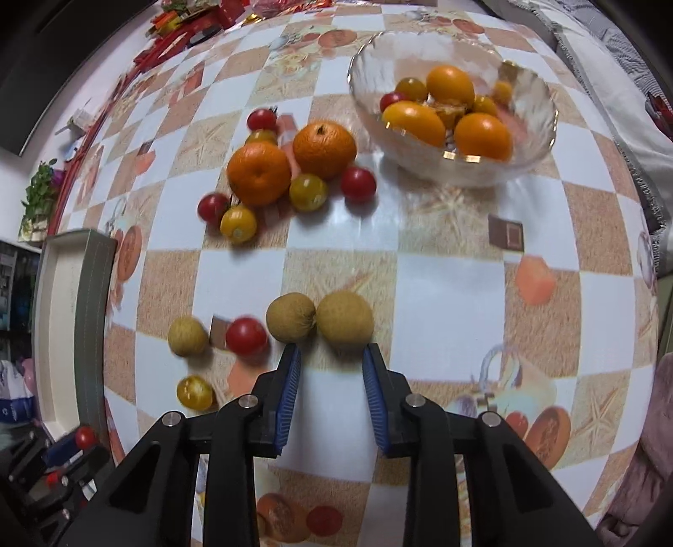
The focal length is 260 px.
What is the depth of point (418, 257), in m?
0.132
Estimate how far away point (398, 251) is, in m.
0.135
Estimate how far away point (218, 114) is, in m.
0.186
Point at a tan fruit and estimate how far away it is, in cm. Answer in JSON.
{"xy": [290, 314], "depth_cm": 12.1}
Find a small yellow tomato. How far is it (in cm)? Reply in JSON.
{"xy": [239, 223], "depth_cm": 13.8}
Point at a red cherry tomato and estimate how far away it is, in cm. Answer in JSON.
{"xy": [246, 337], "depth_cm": 12.5}
